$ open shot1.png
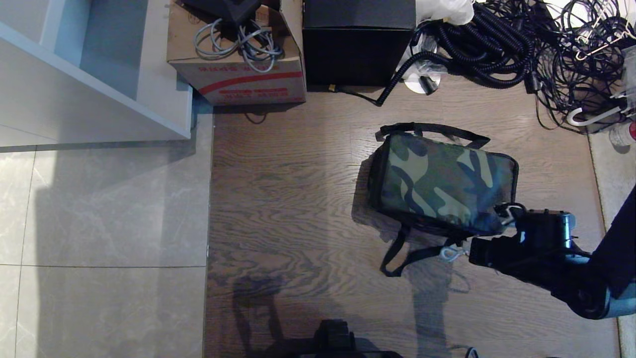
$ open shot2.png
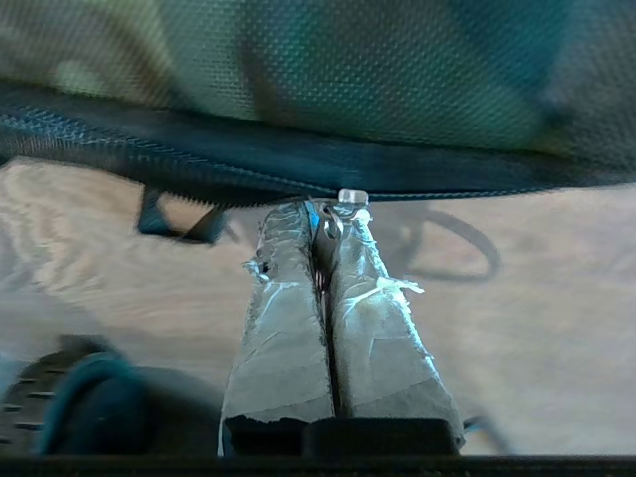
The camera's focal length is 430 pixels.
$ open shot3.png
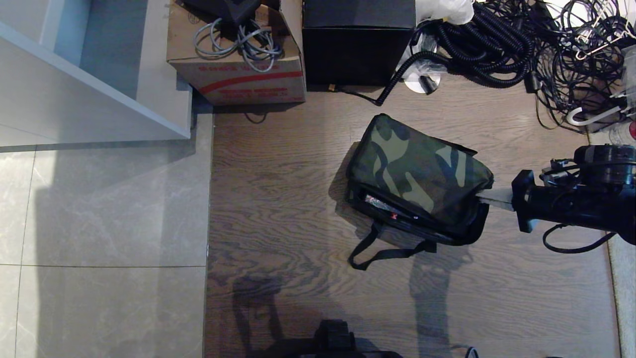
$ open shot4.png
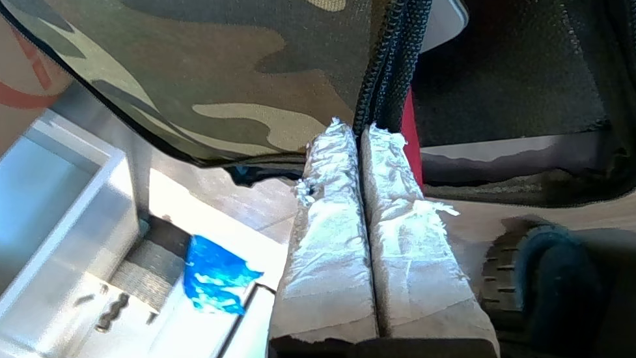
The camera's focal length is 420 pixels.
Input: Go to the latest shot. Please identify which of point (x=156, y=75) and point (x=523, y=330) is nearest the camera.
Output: point (x=156, y=75)
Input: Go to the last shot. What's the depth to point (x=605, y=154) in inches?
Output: 6.6
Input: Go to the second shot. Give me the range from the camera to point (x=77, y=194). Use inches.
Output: 11.3
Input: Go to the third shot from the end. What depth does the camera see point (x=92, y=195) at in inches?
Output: 11.3
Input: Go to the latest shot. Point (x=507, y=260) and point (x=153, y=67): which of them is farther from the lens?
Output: point (x=507, y=260)
